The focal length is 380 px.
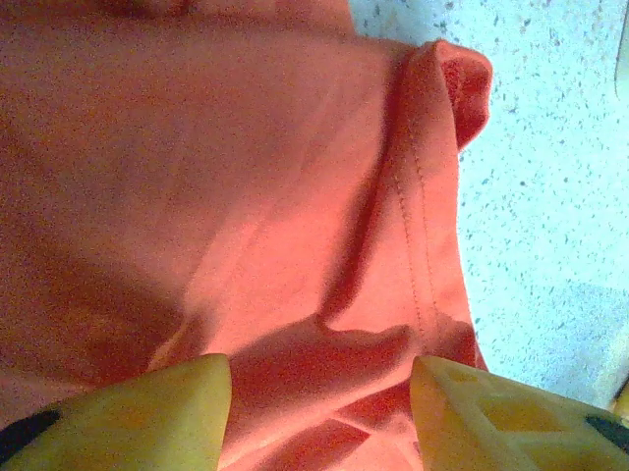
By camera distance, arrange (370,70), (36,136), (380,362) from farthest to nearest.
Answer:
(380,362), (370,70), (36,136)

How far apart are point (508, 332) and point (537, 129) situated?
0.374 ft

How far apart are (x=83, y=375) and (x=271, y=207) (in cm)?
5.5

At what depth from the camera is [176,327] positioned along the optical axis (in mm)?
88

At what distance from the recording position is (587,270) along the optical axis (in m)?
0.248

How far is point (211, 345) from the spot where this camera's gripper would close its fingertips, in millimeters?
28

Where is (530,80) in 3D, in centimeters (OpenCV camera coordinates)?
(8.5, -6.1, 14.9)

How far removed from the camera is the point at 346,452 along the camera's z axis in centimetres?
13.0

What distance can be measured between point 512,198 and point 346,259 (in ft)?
0.331

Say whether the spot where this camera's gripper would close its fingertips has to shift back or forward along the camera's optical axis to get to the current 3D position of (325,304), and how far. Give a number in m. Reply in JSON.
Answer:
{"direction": "forward", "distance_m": 0.023}

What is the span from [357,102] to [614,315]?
0.336 meters

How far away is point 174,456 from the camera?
60 mm

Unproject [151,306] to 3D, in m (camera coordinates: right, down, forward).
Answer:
(-0.036, 0.016, 0.084)

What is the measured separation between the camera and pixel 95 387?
3.24 inches

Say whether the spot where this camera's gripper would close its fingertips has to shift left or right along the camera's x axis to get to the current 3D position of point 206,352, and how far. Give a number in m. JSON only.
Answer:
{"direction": "left", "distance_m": 0.028}

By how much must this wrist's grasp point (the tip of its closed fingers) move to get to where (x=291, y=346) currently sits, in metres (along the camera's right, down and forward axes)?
(-0.008, -0.001, 0.021)

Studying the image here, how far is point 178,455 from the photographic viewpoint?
0.202 ft

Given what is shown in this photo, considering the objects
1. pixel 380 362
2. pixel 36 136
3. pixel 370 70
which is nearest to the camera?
pixel 36 136

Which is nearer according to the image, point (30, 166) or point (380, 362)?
point (30, 166)

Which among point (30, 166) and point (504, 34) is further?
point (504, 34)

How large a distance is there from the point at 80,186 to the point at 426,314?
10.3 centimetres

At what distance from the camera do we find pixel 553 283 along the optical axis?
0.738 ft

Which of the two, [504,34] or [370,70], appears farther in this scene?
[504,34]

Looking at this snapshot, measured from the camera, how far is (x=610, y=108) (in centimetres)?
19.2

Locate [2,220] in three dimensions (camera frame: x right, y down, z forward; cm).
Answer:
(-5.6, -0.3, 6.8)

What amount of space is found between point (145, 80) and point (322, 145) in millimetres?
42

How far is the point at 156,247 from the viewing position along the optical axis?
0.080m
